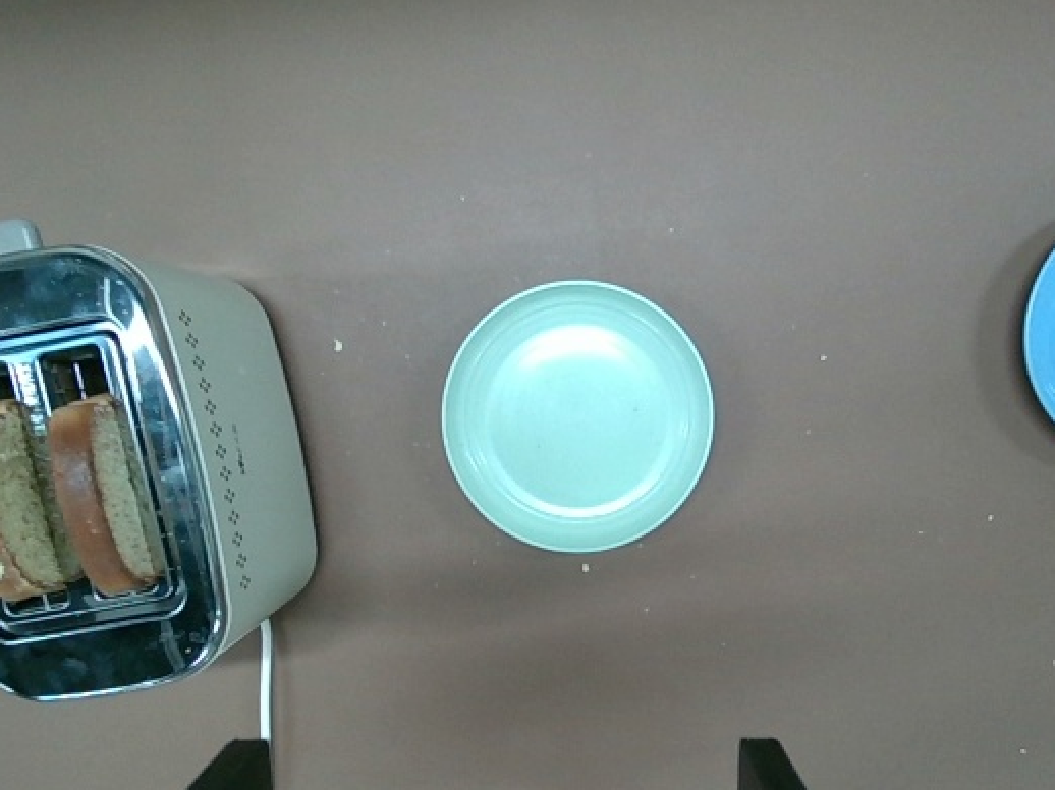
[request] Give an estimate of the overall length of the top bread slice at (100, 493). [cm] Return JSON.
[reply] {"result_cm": 10.2}
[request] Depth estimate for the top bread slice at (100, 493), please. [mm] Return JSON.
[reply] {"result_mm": 397}
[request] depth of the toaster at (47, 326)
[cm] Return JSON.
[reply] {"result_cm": 41.6}
